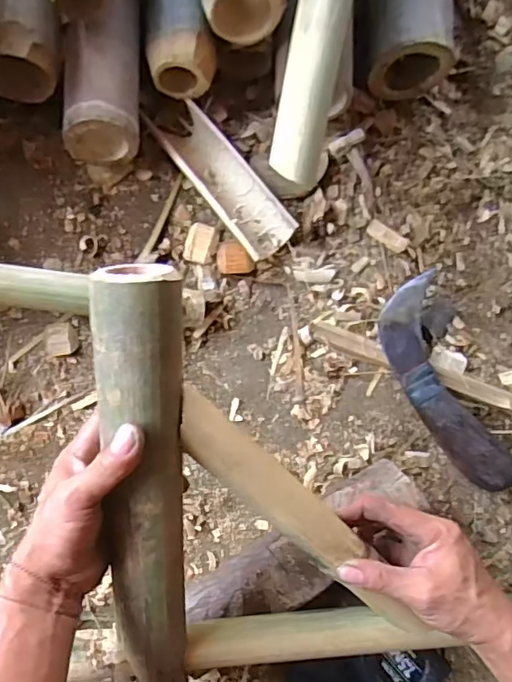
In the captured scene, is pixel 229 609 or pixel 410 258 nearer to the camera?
pixel 229 609

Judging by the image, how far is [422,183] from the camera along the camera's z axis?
0.631m

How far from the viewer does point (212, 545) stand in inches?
20.30

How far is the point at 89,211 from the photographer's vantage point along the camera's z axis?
0.575 metres

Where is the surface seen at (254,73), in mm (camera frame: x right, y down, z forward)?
(-7, -238, 596)

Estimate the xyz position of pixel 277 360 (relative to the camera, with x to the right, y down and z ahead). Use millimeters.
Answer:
(18, 26, 565)

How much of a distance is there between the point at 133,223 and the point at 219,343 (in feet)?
0.476

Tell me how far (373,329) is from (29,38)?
38.9 cm

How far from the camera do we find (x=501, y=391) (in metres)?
0.580

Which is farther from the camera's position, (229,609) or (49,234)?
(49,234)

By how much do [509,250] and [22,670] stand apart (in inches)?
23.15

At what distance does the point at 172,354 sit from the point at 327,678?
1.244 feet

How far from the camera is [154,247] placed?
22.49 inches

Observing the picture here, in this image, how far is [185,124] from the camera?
23.53 inches

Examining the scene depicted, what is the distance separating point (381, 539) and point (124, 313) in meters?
0.307

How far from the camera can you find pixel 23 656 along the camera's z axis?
11.19 inches

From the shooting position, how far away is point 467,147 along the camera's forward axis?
2.110 feet

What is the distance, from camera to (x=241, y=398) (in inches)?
21.87

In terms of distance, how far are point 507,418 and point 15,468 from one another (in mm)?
497

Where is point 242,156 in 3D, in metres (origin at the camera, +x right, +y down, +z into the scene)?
(-0.018, -0.168, 0.596)
